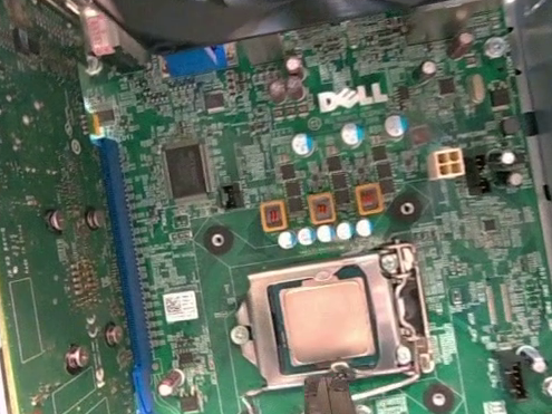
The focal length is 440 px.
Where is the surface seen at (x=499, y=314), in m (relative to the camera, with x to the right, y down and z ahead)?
(0.086, 0.041, 0.166)

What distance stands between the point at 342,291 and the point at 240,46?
0.338 feet

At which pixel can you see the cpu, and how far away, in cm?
(325,321), 16.6 cm

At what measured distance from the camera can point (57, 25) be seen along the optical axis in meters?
0.156

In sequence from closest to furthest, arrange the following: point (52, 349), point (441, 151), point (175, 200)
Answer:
point (52, 349) < point (441, 151) < point (175, 200)

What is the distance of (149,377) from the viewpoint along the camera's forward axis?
17.2 centimetres

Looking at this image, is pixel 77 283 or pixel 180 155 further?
pixel 180 155

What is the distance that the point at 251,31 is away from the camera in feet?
0.401

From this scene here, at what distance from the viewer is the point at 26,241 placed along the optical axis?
4.76 inches

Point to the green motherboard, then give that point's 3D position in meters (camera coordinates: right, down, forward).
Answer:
(272,126), at (-0.001, -0.032, 0.174)

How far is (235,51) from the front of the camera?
0.174m

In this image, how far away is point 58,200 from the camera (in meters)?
0.138

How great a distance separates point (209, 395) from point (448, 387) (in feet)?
0.310

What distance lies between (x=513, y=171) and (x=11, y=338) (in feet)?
0.540

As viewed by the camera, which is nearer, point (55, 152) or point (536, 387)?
point (55, 152)

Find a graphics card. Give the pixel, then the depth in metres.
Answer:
(7, 272), 0.112 metres

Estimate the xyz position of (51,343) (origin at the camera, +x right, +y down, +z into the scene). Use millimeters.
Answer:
(-62, 38, 124)

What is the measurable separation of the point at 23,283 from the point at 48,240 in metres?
0.017

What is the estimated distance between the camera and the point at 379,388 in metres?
0.170

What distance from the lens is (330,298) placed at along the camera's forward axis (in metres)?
0.166
